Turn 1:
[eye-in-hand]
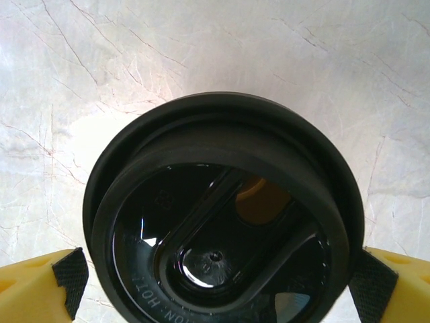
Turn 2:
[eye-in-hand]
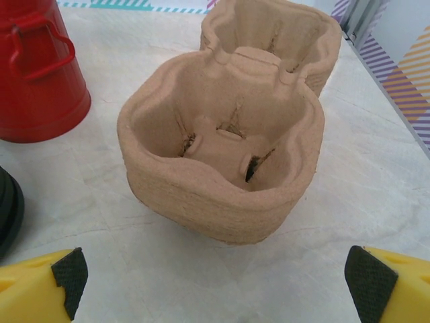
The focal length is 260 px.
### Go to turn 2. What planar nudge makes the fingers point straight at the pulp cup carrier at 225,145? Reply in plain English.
Aligning the claw with the pulp cup carrier at 225,145 in the gripper's own frame takes 0.7 centimetres right and 0.2 centimetres up.

